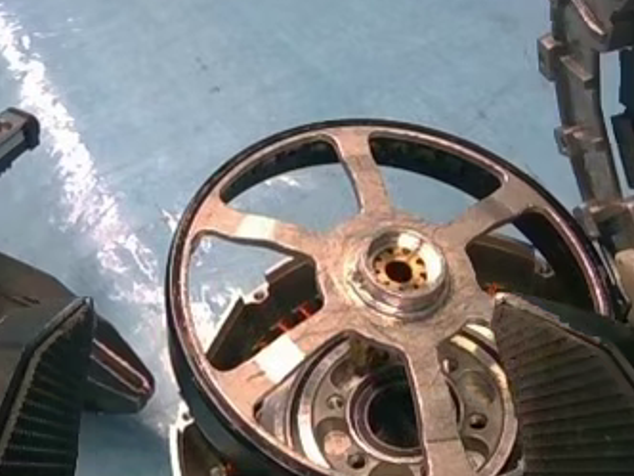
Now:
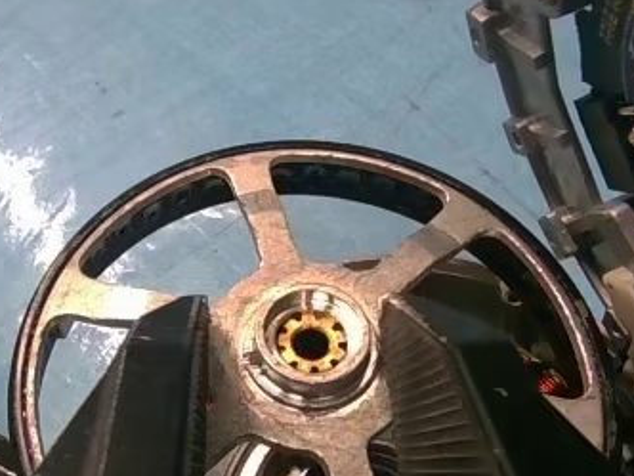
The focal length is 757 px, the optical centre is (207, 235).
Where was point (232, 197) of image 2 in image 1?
[336, 159]
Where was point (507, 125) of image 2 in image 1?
[557, 131]
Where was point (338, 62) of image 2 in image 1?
[416, 68]
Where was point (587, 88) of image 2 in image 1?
[621, 108]
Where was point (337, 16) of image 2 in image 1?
[419, 27]
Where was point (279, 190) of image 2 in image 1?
[373, 157]
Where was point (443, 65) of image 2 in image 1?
[509, 82]
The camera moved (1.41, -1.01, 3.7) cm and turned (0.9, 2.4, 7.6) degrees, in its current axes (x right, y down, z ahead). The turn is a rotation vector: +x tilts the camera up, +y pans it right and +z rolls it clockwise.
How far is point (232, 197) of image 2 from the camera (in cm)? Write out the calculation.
Match in image 1: (336, 159)
Lens distortion: small
Corrected for the turn = (336, 159) rotated by (-0.9, -2.4, -7.6) degrees = (293, 157)
Shift in x = 293 - 232 = 61 px
Pixels from centre = 293 - 207 = 86 px
Depth = (focal length * move right - pixels from centre * move ahead) / shift = (757 * 1.41 - 86 * 3.7) / 61 = (1067.37 - 318.2) / 61 = 749.17 / 61 = 12.3 cm
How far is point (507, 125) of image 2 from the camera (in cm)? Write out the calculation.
Match in image 1: (557, 131)
Lens distortion: small
Corrected for the turn = (557, 131) rotated by (-0.9, -2.4, -7.6) degrees = (503, 102)
Shift in y = 102 - 125 = -23 px
Pixels from centre = 102 - 235 = -133 px
Depth = (focal length * move down - pixels from centre * move ahead) / shift = (757 * (-1.01) - (-133) * 3.7) / (-23) = (-764.57 - (-492.1)) / (-23) = -272.47 / (-23) = 11.8 cm
